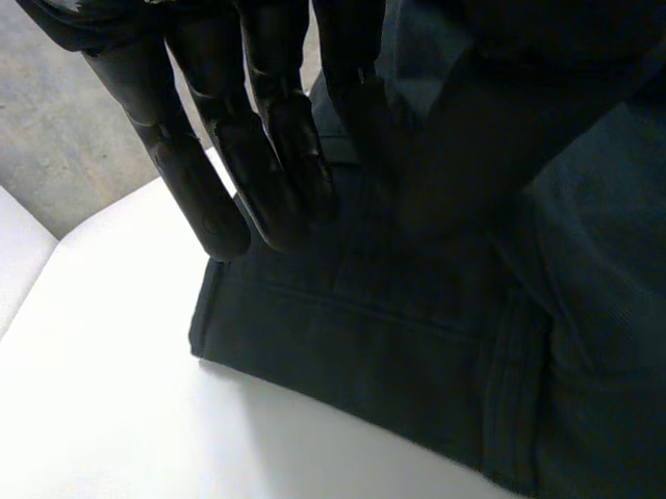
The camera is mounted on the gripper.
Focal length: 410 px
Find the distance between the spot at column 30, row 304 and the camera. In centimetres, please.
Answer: Approx. 41 centimetres.
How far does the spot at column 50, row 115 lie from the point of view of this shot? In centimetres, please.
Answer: Approx. 49 centimetres.
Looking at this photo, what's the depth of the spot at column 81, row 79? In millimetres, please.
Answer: Approx. 483 millimetres.
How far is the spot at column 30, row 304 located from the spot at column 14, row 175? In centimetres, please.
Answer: Approx. 20 centimetres.
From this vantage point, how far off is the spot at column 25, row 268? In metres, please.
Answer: Approx. 0.46 metres.
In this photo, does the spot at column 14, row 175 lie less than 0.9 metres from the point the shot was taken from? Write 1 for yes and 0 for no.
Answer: 1
